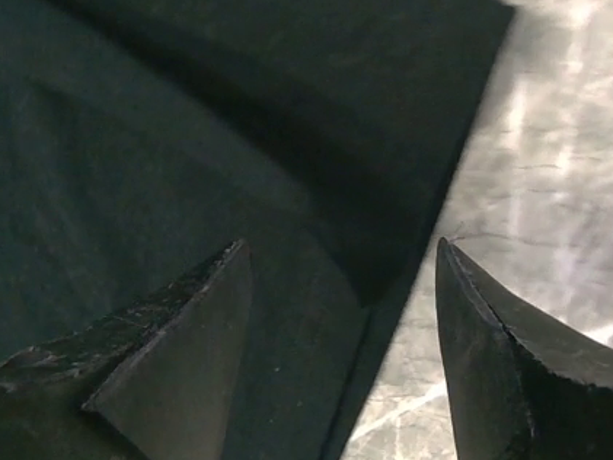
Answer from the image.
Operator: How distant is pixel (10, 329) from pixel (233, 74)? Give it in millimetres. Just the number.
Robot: 137
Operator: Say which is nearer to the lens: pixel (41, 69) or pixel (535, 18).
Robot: pixel (535, 18)
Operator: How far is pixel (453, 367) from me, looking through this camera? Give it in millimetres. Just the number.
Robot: 116
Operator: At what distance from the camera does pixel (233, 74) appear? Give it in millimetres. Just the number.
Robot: 176
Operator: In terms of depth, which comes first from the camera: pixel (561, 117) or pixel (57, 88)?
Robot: pixel (561, 117)
